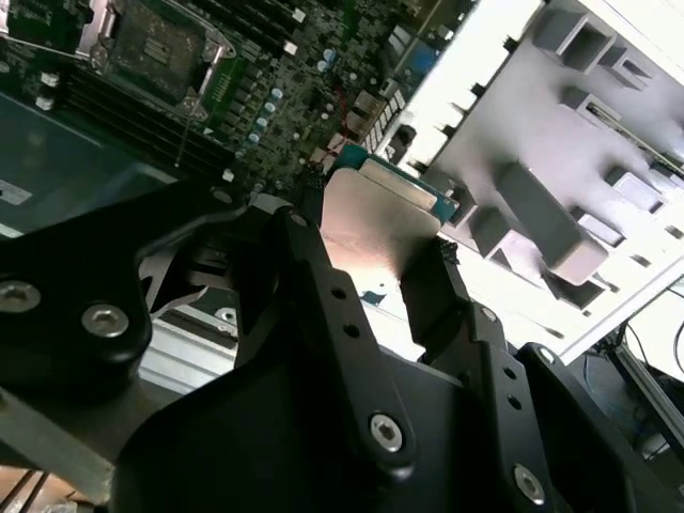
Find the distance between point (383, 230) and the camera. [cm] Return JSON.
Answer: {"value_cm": 15}
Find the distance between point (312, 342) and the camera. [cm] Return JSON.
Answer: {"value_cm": 8}
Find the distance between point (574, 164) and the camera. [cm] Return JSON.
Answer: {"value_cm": 37}
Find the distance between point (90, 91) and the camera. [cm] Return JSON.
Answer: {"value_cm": 33}
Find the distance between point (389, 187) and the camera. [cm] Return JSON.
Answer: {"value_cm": 14}
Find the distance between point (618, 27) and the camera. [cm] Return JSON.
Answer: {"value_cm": 32}
